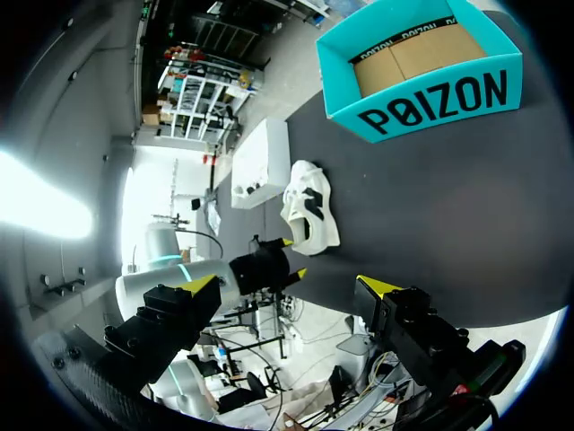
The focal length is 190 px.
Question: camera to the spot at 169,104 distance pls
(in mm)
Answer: About 3219 millimetres from the camera.

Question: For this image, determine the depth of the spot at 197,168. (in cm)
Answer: The camera is 476.9 centimetres from the spot at 197,168.

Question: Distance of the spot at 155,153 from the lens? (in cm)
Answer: Roughly 414.0 centimetres.

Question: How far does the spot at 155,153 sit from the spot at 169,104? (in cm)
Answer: The distance is about 156.9 centimetres.

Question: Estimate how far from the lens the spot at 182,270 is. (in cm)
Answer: I'd say 24.0 centimetres.

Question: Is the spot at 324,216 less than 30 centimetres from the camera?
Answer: Nope.

